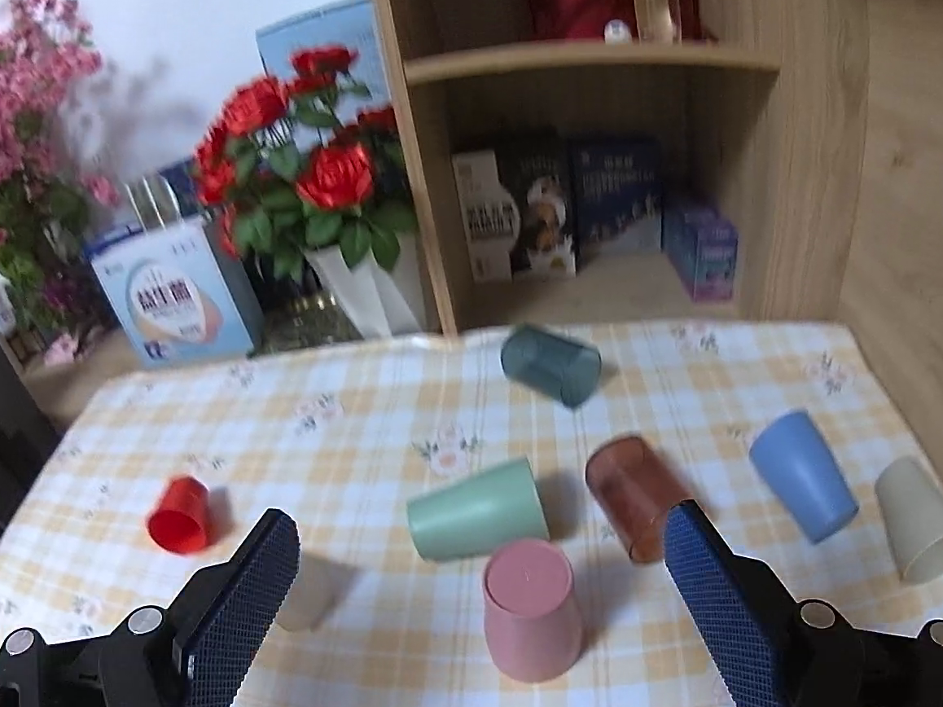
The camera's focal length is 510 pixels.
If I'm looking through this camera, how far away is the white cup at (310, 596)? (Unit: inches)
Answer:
14.4 inches
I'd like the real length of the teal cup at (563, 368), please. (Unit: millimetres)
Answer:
110 millimetres
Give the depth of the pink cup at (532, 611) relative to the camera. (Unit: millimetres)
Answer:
257 millimetres
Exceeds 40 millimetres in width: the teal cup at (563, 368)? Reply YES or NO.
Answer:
YES
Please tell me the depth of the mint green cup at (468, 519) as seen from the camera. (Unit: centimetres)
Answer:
37.7 centimetres
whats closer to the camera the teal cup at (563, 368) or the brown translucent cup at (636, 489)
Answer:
the brown translucent cup
